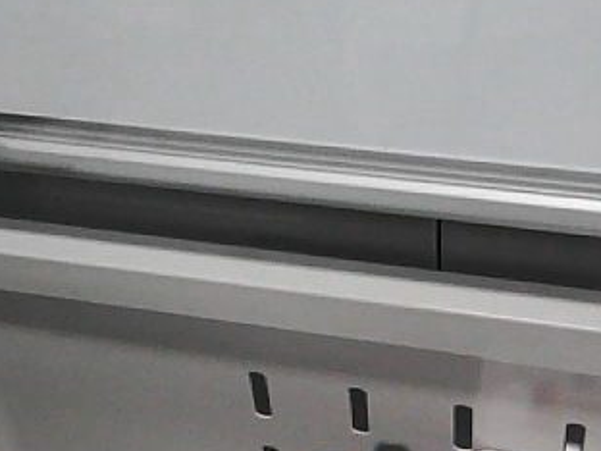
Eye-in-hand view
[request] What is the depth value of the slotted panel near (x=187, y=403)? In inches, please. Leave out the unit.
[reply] 15.4
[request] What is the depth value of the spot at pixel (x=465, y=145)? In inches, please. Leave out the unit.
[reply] 10.8
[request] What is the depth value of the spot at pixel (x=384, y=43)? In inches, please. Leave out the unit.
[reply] 10.4
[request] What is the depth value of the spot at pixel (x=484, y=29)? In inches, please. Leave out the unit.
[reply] 9.9
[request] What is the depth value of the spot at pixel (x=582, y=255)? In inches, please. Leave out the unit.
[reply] 11.3
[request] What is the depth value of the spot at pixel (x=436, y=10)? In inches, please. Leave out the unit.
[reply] 10.0
